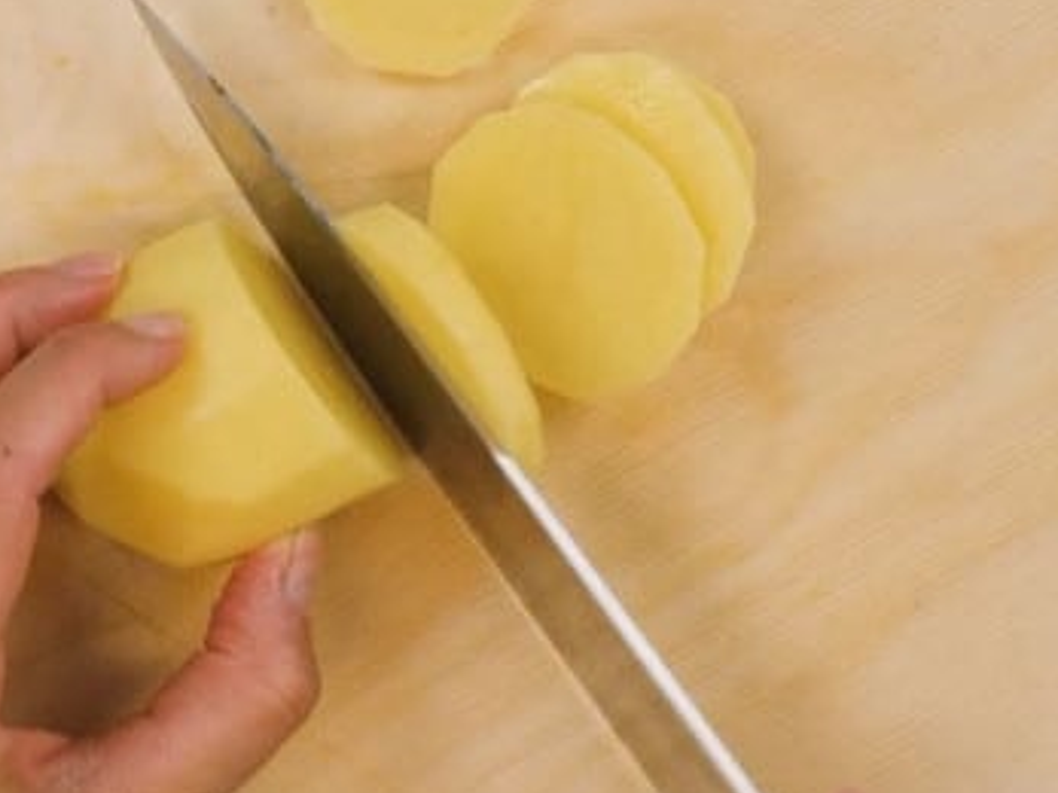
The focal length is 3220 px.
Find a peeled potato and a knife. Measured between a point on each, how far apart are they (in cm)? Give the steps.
Peeled potato: at (227, 413), depth ≈ 60.5 cm
Knife: at (553, 587), depth ≈ 61.9 cm
Gap across the image ≈ 7.0 cm
Depth gap = 61.9 − 60.5 = 1.4 cm
Distance = √(gap across the image² + depth gap²) = √(7.0² + 1.4²) = 7.1 cm
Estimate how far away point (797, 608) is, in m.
0.650
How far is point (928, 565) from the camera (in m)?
0.651
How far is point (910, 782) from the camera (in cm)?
64.3
